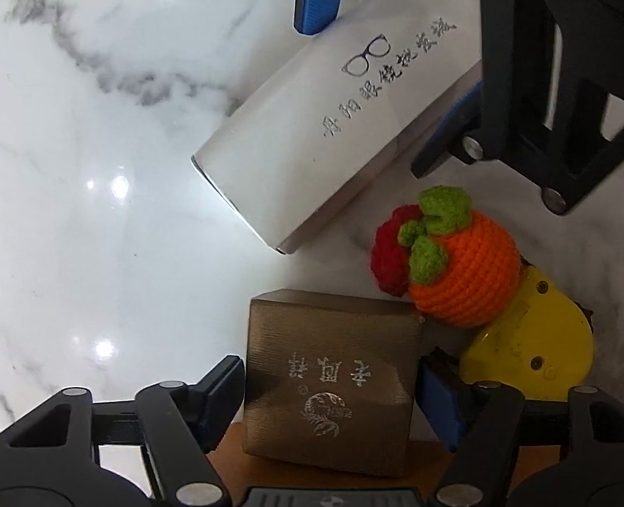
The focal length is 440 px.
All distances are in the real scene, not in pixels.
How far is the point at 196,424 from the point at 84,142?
170 millimetres

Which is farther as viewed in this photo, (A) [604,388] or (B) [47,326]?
(B) [47,326]

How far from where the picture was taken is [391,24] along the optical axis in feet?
0.49

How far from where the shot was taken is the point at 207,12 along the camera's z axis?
7.57 inches

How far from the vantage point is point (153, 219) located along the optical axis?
0.646 ft

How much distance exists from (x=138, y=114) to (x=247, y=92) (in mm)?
57

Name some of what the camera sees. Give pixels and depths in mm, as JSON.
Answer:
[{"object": "yellow toy", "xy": [532, 345], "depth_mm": 146}]

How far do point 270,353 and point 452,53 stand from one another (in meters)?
0.12

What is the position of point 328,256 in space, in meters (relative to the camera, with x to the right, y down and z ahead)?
(0.007, 0.001, 0.181)

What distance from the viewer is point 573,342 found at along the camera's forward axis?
0.14m

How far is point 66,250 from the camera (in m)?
0.21

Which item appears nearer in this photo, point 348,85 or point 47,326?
point 348,85

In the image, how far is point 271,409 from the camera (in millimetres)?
136

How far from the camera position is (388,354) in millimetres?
130

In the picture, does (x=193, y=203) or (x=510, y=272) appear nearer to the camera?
(x=510, y=272)

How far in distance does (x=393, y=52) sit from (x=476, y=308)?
0.10m

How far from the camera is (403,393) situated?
128 millimetres

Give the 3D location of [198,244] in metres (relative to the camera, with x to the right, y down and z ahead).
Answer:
(-0.050, -0.004, 0.192)
